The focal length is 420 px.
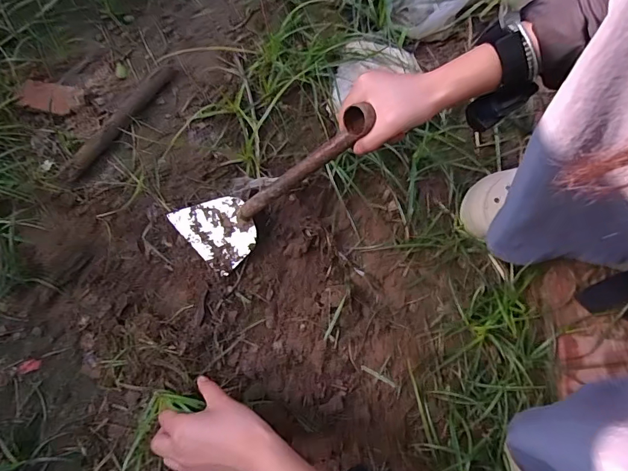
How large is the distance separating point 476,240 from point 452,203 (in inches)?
2.39

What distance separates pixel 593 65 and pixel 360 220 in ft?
1.137

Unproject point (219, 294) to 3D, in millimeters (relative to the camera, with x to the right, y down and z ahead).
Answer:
(-115, 73, 517)

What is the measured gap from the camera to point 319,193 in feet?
1.869

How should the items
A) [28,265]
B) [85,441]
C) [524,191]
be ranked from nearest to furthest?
[524,191] < [85,441] < [28,265]

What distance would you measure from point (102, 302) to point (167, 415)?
0.190m

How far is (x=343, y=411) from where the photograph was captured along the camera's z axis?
49.0 centimetres

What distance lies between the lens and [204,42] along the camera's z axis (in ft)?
2.154

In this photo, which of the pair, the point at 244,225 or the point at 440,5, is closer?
the point at 244,225

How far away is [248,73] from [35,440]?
53.4cm

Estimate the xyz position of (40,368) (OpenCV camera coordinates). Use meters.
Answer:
(-0.322, 0.157, 0.498)

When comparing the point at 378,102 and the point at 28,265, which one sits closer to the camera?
the point at 378,102

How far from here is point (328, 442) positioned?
0.478m

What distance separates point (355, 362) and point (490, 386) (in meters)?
0.157

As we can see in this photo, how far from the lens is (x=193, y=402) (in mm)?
422

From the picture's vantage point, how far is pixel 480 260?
0.563 metres

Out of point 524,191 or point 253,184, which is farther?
point 253,184

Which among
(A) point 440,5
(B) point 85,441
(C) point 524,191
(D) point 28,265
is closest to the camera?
(C) point 524,191

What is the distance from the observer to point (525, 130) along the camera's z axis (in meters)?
0.585

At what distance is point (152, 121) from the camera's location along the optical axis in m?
0.605

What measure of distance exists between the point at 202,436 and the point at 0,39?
0.630 metres

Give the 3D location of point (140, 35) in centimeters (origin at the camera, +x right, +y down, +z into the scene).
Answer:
(-26.6, -30.7, 64.9)

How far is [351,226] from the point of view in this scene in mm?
571
